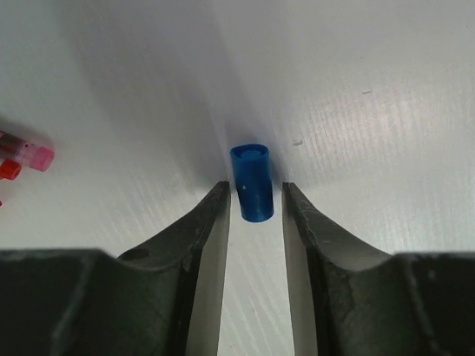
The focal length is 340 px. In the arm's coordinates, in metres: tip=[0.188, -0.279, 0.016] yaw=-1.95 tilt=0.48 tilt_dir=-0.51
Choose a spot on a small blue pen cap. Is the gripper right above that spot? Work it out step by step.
Small blue pen cap: at (252, 175)
Going straight down, the gripper lands at: (252, 190)
Error right in the picture ≈ 0.000 m
Error up in the picture ≈ 0.012 m
Picture right, in the arm's axes = (cos(yaw), sin(yaw)) = (cos(-1.95), sin(-1.95)) = (-0.370, -0.929)
Picture up, in the arm's axes = (-sin(yaw), cos(yaw)) = (0.929, -0.370)
Move = error right × picture right + error up × picture up = 0.000 × (-0.370, -0.929) + 0.012 × (0.929, -0.370) = (0.011, -0.004) m
Target = tip + move = (0.188, -0.279) + (0.011, -0.004) = (0.199, -0.283) m
Length of the move = √(0.011² + (-0.004)²) = 0.012 m
Lined up (within 0.02 m)? 0.012 < 0.02, so yes
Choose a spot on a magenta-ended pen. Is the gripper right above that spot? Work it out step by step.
Magenta-ended pen: at (17, 148)
Going straight down, the gripper lands at: (252, 190)
Error right in the picture ≈ -0.094 m
Error up in the picture ≈ 0.024 m
Picture right, in the arm's axes = (cos(yaw), sin(yaw)) = (cos(-1.95), sin(-1.95)) = (-0.370, -0.929)
Picture up, in the arm's axes = (-sin(yaw), cos(yaw)) = (0.929, -0.370)
Move = error right × picture right + error up × picture up = -0.094 × (-0.370, -0.929) + 0.024 × (0.929, -0.370) = (0.057, 0.078) m
Target = tip + move = (0.188, -0.279) + (0.057, 0.078) = (0.245, -0.201) m
Length of the move = √(0.057² + 0.078²) = 0.097 m
Lined up (within 0.02 m)? 0.097 ≥ 0.02, so no
